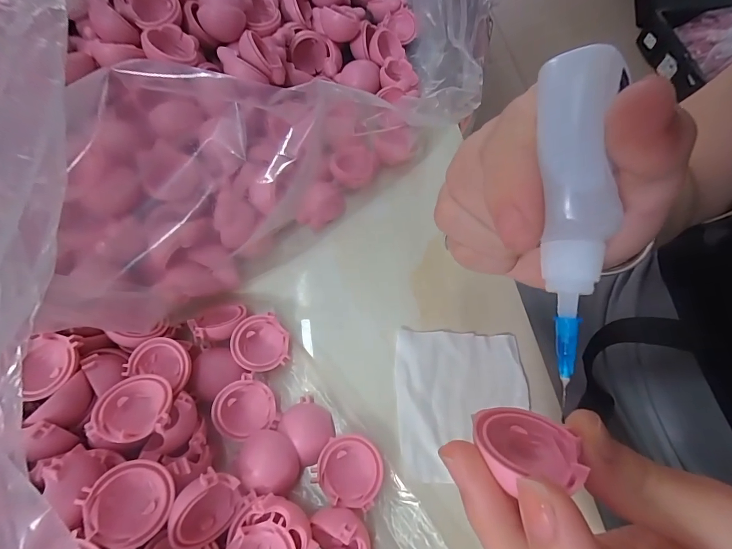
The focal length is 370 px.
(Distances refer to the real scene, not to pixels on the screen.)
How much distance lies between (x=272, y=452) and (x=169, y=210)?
0.449 ft

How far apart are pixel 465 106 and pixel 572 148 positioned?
16.5 cm

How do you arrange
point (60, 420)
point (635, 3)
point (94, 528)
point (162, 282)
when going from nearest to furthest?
point (94, 528) < point (60, 420) < point (162, 282) < point (635, 3)

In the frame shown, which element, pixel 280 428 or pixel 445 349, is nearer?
pixel 280 428

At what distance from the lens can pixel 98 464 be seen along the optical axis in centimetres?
14.9

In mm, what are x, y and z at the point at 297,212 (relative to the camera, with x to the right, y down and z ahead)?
(-43, -39, 230)

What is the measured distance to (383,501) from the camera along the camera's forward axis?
171 millimetres

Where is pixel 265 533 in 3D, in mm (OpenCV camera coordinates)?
(-41, 105, 149)

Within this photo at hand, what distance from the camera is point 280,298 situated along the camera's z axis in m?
0.219

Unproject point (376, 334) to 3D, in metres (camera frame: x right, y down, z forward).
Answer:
(0.006, 0.034, 0.209)

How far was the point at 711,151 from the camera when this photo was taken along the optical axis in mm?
239

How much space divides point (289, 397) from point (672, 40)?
1.888 meters

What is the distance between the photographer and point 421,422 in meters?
0.186

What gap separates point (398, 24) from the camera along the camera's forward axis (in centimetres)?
30.3

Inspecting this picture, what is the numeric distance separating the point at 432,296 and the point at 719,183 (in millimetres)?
216

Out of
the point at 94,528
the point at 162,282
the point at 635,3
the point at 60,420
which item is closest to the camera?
the point at 94,528

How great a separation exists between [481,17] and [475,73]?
33 mm

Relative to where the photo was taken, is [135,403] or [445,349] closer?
[135,403]

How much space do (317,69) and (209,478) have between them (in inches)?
10.84

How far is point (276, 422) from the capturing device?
0.181m

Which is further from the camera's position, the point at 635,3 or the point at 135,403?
the point at 635,3

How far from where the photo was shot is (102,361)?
0.566 ft

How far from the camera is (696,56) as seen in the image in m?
1.268
